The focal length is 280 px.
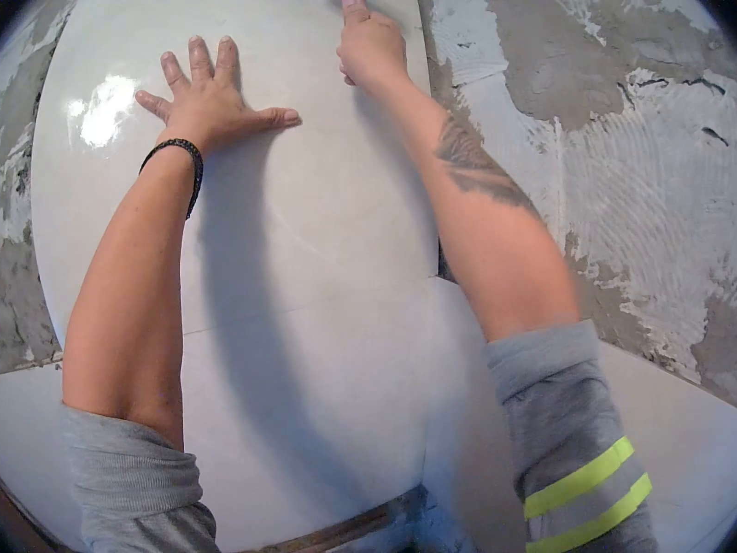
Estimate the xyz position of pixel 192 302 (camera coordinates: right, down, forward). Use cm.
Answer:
(-19.8, 2.8, 27.5)

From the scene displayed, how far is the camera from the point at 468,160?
7.56 inches

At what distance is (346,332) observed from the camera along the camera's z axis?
1.357 ft

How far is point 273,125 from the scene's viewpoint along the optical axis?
0.278m

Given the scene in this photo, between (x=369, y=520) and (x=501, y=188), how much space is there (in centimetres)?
87.0

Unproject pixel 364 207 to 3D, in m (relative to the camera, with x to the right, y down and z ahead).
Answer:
(-0.005, -0.095, 0.385)

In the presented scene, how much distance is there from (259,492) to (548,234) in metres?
0.574

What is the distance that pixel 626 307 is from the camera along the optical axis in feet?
0.641

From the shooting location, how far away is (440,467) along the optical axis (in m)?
0.598

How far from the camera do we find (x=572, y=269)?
25.5 centimetres

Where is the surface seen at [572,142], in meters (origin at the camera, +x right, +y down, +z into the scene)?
(0.218, -0.145, 0.220)

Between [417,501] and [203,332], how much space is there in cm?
81.4

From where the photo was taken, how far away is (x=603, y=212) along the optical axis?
20.6 cm

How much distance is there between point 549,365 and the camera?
0.144 m

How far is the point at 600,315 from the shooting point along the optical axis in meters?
0.223

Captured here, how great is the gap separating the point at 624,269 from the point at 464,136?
0.204 meters

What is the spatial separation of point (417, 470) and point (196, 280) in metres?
0.685
